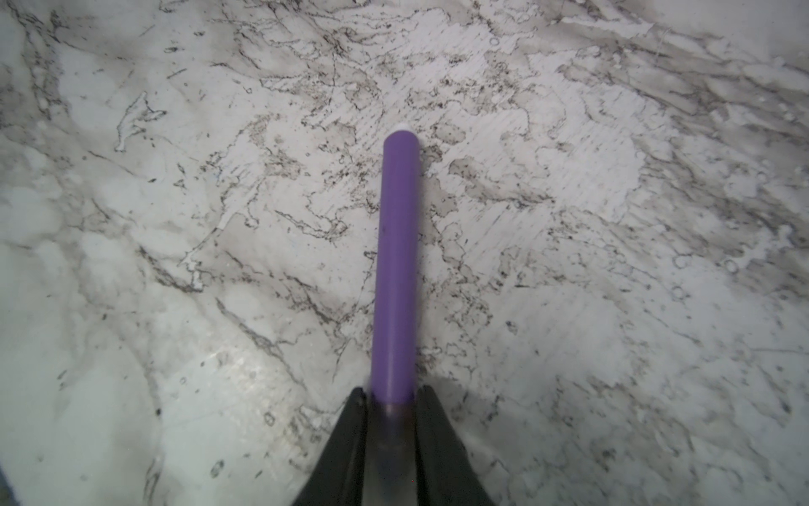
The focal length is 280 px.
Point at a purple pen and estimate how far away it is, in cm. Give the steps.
Position in the image: (392, 448)
Edges: (374, 313), (415, 315)
Size in the image = sqrt((415 - 374)^2 + (315 - 313)^2) = 41 px
Physical size ≈ 1.4 cm
Distance from the camera = focal length * physical size / size in the image = 280 * 1.4 / 41 = 9.6 cm
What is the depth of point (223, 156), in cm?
12.8
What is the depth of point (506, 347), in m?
0.104
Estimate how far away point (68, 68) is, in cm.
14.2
